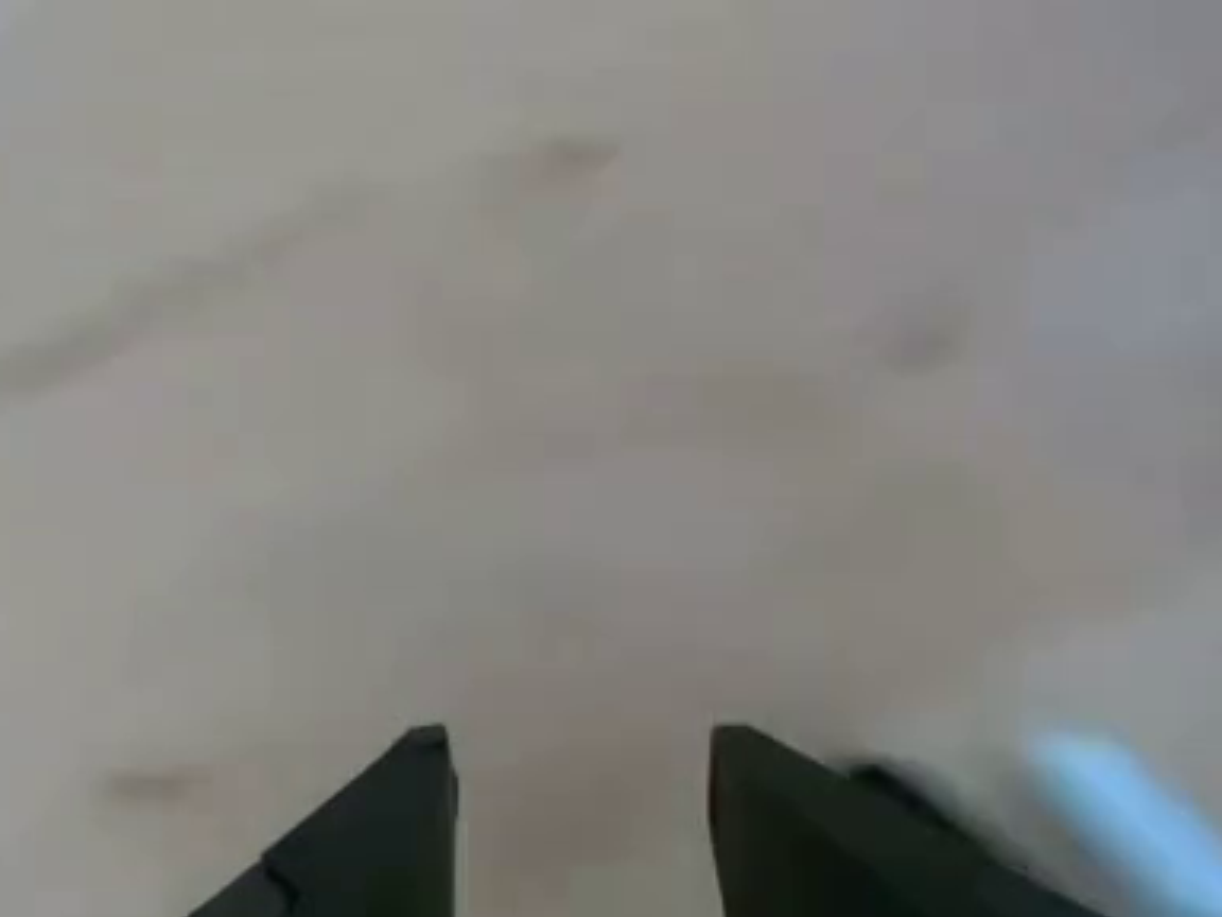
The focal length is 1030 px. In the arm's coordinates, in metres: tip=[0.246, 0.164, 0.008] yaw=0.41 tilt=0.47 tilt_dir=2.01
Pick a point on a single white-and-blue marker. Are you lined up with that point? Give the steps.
Single white-and-blue marker: pixel (1134, 835)
Going straight down, the gripper lands at: (558, 755)
Offset right in the image ≈ 0.069 m
Offset up in the image ≈ -0.010 m
Image right, in the arm's axes = (cos(yaw), sin(yaw)) = (cos(0.41), sin(0.41)) = (0.917, 0.399)
Image up, in the arm's axes = (-sin(yaw), cos(yaw)) = (-0.399, 0.917)
Move = offset right · image right + offset up · image up = 0.069 · (0.917, 0.399) + (-0.010) · (-0.399, 0.917) = (0.067, 0.018) m
New position = tip + move = (0.246, 0.164) + (0.067, 0.018) = (0.313, 0.182) m
Distance to move = √(0.067² + 0.018²) = 0.069 m
Lined up (within 0.02 m)? 0.069 ≥ 0.02, so no
